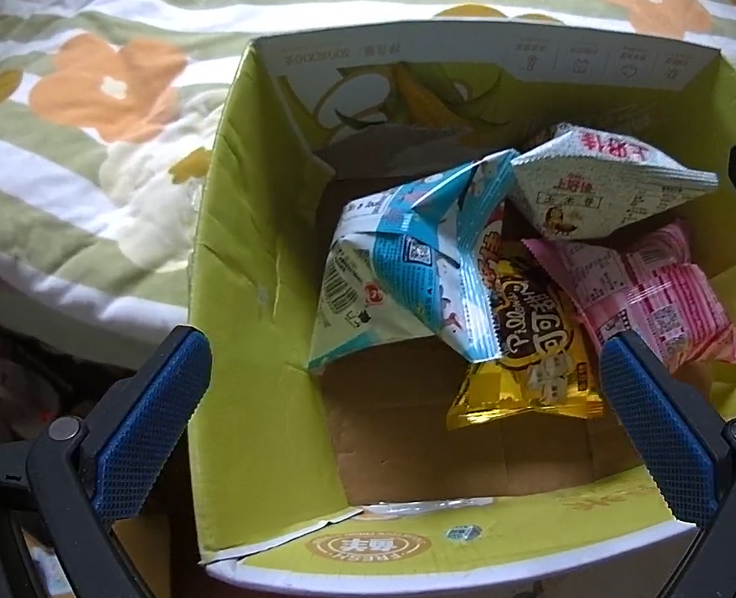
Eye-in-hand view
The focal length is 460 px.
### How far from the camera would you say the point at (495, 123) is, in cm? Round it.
Estimated at 29 centimeters.

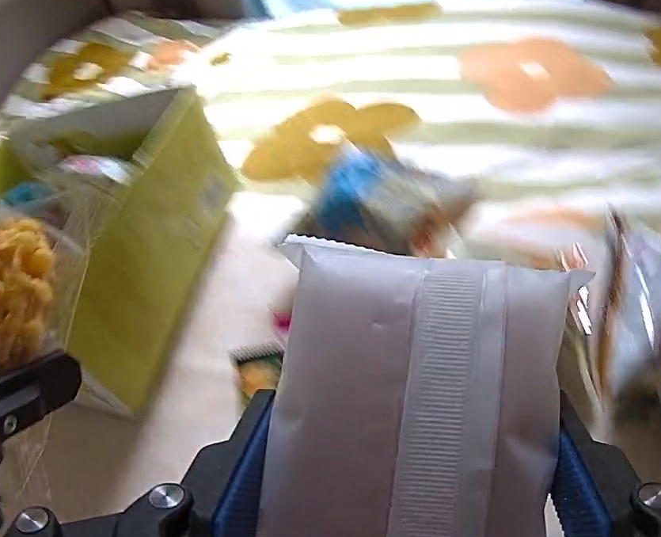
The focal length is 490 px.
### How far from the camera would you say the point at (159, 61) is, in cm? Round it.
Estimated at 126 centimeters.

